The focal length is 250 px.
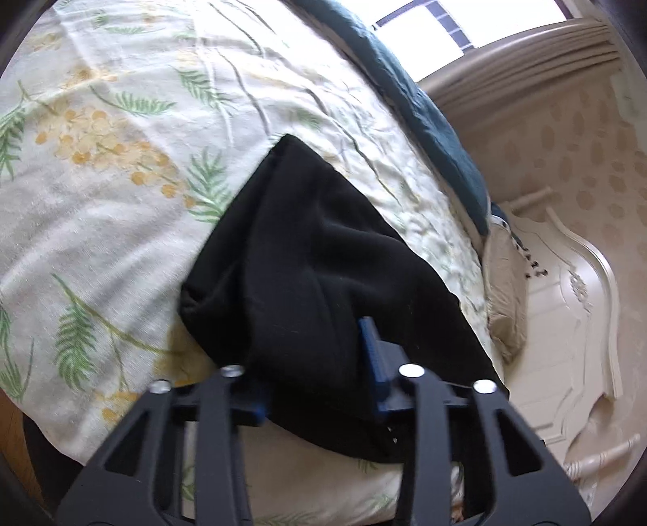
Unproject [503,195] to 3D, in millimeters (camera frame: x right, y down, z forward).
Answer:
(1241, -458, 1340)

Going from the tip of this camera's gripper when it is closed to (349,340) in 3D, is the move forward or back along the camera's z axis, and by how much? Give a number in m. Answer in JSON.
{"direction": "back", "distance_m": 0.027}

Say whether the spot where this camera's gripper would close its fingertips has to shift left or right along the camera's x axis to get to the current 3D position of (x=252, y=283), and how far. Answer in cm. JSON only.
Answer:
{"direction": "left", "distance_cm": 2.8}

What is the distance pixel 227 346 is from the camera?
9.8 cm

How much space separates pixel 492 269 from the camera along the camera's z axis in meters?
0.737

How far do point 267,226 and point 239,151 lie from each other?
2.64 inches

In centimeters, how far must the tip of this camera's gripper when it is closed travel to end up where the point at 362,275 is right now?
3.7

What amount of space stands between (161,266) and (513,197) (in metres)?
1.881

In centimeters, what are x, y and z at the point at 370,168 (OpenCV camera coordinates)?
(6.1, -12.0, 29.8)

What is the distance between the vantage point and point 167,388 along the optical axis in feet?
0.210

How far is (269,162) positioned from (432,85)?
1.426 meters

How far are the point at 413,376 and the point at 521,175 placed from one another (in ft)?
6.192

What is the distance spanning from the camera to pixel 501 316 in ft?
2.033

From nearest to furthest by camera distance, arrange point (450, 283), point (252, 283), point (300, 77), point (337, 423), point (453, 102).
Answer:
point (252, 283) → point (337, 423) → point (300, 77) → point (450, 283) → point (453, 102)

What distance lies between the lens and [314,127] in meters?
0.225

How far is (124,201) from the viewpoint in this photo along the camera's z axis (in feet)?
0.274

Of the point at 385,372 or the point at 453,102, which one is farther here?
the point at 453,102

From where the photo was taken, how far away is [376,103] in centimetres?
49.5

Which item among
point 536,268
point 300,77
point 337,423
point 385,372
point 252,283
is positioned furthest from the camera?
point 536,268

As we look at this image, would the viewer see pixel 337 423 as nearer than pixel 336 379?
No

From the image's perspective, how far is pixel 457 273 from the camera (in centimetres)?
48.6

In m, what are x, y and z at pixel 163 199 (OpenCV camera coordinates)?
(-0.076, -0.030, 0.100)

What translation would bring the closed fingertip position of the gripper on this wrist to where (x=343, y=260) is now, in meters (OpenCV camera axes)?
(0.012, -0.036, 0.009)

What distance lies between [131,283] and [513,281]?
1004 millimetres

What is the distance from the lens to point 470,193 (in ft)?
2.343

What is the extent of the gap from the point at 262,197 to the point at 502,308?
2.666 ft

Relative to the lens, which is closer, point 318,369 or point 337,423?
point 318,369
